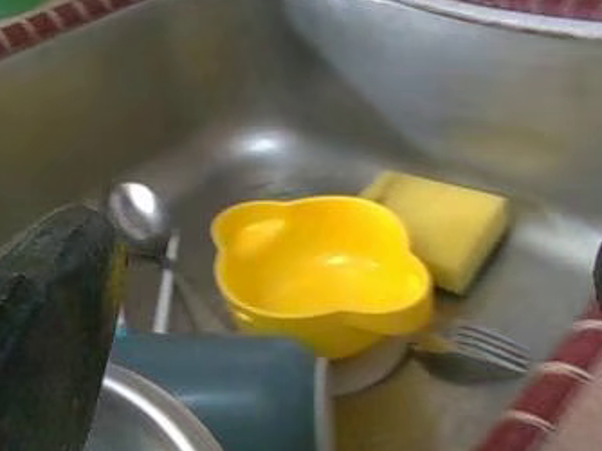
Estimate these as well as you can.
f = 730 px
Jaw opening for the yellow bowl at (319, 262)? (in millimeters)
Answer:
112mm
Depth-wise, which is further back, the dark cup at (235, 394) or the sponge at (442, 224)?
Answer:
the sponge
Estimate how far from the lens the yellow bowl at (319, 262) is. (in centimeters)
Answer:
42cm
